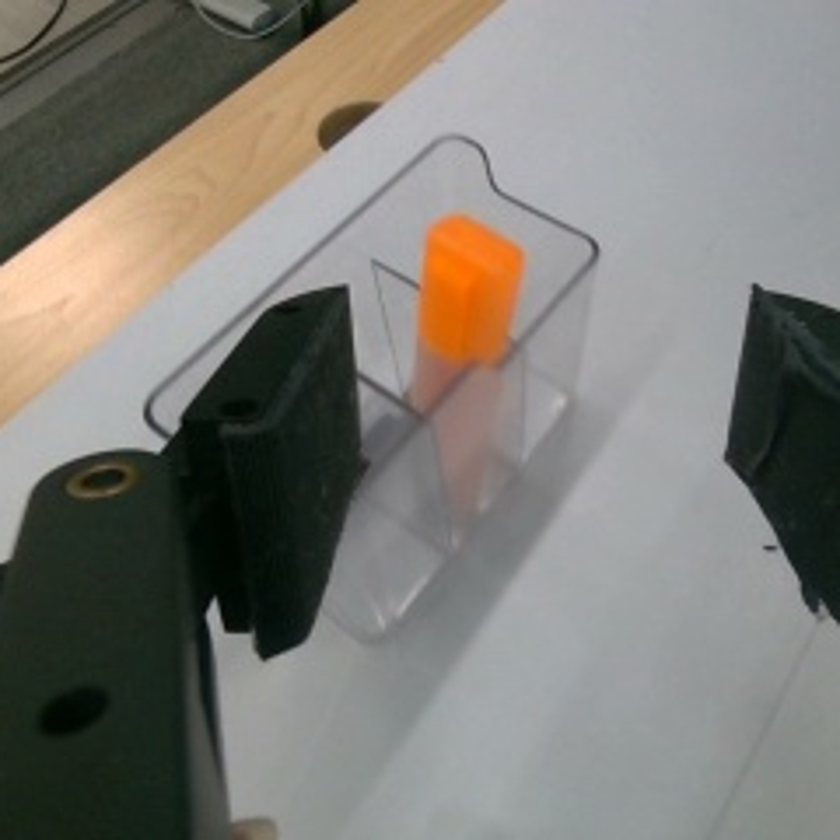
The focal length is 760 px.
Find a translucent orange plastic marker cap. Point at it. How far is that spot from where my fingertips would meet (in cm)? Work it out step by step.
Where the fingertips would meet: at (530, 386), depth ≈ 10.8 cm
Translucent orange plastic marker cap: at (474, 257), depth ≈ 19.1 cm
Ahead = object depth - fingertip depth = 19.1 - 10.8 = 8.3 cm
Right of the fingertips ≈ -1.0 cm
Down from the fingertips ≈ -3.6 cm
Straight-line distance = √(ahead² + right² + down²) = √(8.3² + (-1.0)² + (-3.6)²) = 9.1 cm
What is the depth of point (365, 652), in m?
0.256
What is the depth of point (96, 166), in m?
1.373
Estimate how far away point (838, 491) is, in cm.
8.8
